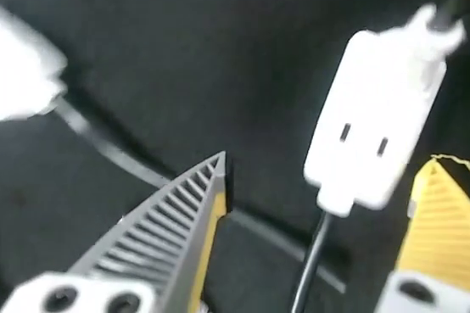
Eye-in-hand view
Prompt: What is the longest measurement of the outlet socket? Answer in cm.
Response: 7.6 cm.

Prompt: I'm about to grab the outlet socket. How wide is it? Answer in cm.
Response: 2.9 cm.

